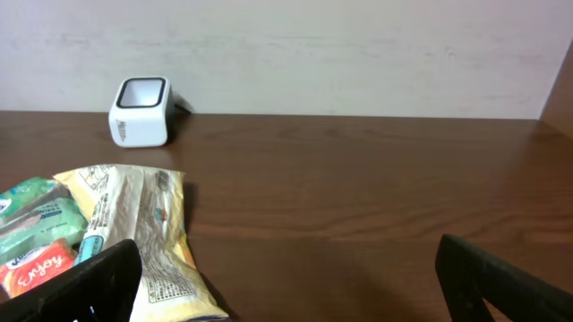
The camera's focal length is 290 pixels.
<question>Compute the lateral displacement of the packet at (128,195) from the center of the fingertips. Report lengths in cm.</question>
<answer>14.2 left</answer>
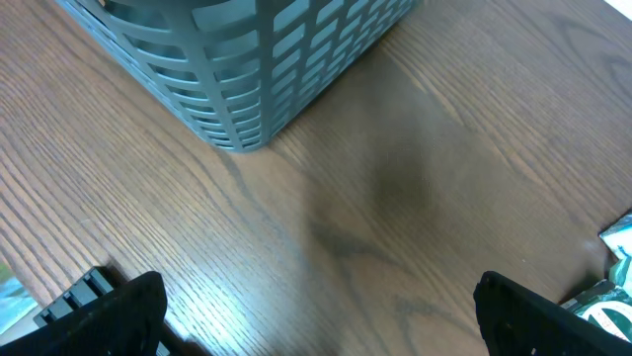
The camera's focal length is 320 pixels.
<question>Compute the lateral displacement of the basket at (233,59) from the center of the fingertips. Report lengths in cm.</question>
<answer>4.4 left</answer>
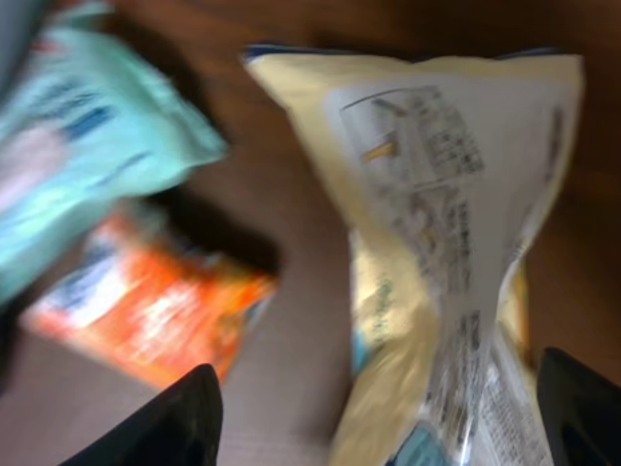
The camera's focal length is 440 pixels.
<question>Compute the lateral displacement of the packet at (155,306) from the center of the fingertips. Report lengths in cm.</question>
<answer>7.2 left</answer>
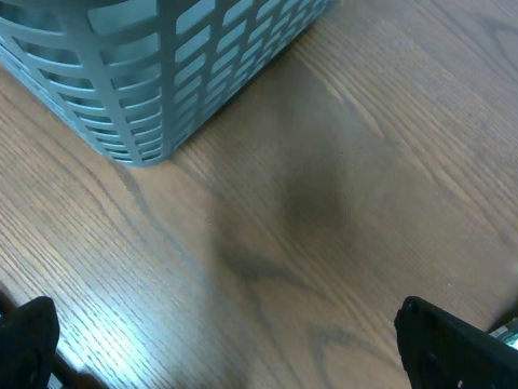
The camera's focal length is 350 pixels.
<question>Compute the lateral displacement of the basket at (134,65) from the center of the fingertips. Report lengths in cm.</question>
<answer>4.3 left</answer>
